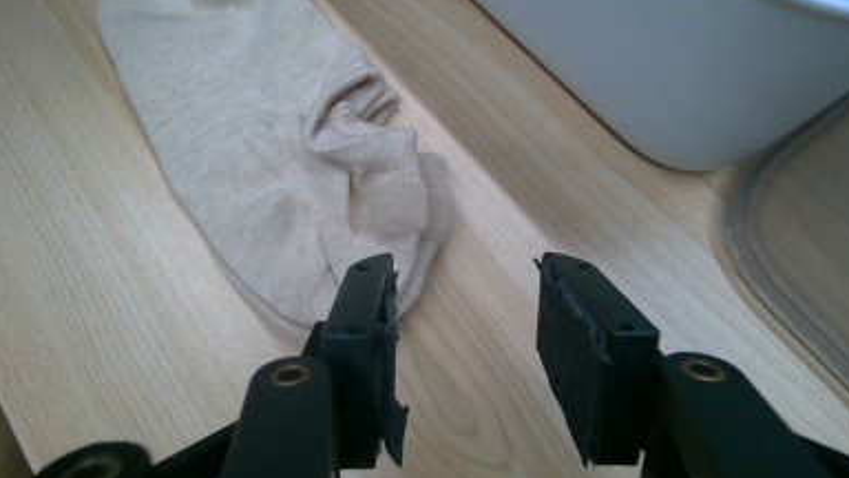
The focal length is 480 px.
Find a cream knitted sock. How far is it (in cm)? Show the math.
Pixel: (310, 189)
Endpoints: (184, 202), (369, 66)
Apparent span = √((369 - 184)² + (202 - 66)²) = 230 px
Actual span ≈ 8.4 cm
Depth = focal length · actual span / apparent span = 480 · 8.4 / 230 = 17.5 cm
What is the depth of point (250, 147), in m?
0.177
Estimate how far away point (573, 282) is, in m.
0.086
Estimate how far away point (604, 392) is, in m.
0.071
